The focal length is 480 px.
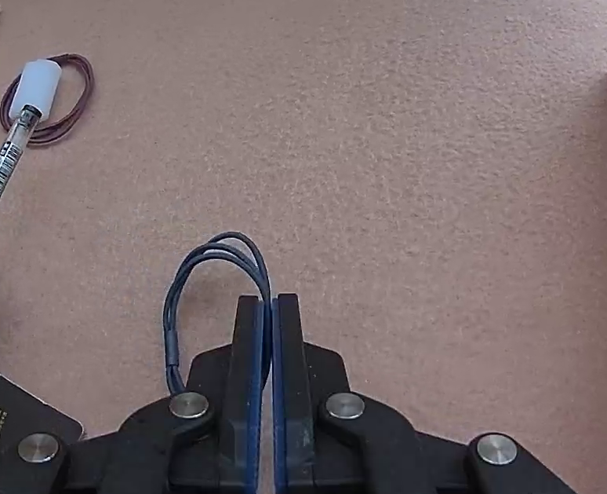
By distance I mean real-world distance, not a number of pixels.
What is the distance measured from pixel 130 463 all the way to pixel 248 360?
3.5 cm

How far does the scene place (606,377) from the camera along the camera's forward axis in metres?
0.150

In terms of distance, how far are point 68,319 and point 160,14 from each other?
0.153m

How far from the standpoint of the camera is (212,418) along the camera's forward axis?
8.0 cm

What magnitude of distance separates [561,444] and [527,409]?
0.78 inches

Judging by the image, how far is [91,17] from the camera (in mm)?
216

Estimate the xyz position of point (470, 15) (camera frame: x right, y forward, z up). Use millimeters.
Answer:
(84, 206, 109)

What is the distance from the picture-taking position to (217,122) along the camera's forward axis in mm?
190

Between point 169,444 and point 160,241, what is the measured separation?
4.45 inches

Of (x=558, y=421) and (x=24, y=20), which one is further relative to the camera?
(x=24, y=20)

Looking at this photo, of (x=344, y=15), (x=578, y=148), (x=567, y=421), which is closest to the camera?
(x=567, y=421)

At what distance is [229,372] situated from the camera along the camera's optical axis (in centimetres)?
9.2

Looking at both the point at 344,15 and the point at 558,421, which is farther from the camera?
the point at 344,15

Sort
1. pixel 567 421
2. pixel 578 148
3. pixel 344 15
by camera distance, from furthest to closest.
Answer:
pixel 344 15, pixel 578 148, pixel 567 421

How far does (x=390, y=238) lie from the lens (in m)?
0.172

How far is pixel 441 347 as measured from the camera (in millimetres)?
158

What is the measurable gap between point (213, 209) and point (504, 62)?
14.5cm

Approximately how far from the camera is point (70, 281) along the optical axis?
170mm

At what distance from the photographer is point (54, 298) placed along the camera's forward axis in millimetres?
168

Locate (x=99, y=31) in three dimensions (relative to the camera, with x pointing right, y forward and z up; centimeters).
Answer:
(-10.3, 21.2, 10.7)

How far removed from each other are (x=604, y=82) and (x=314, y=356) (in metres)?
0.196

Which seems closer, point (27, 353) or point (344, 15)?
point (27, 353)

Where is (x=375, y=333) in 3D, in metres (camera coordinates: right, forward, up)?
(0.024, 0.161, -0.029)
